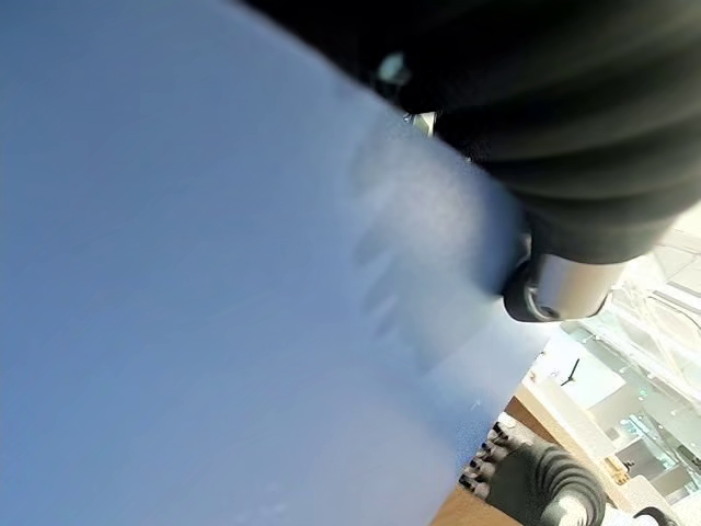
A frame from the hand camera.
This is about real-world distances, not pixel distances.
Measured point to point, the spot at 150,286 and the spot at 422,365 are 8 cm apart.
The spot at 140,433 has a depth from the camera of 7 cm.
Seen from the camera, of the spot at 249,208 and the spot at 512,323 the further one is the spot at 512,323.
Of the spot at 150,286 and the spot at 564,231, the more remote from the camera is the spot at 564,231.
